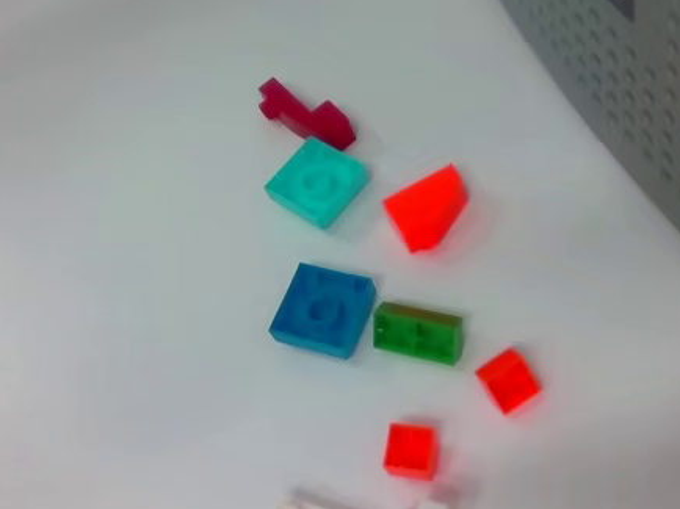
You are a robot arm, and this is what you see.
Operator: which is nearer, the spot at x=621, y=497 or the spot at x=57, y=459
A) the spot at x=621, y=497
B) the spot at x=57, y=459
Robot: A) the spot at x=621, y=497
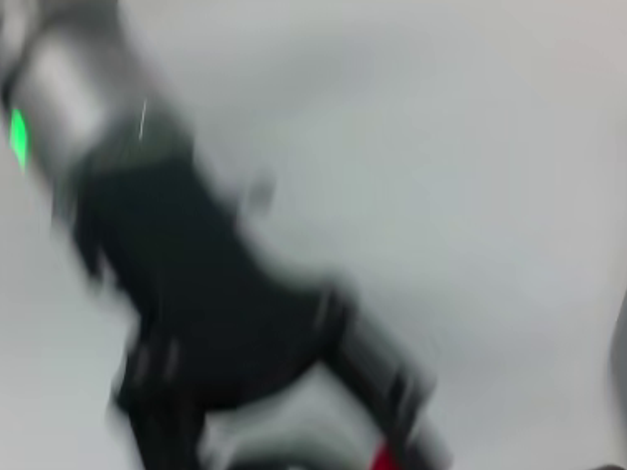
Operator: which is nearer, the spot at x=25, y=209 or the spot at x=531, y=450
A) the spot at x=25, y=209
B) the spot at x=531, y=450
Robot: B) the spot at x=531, y=450
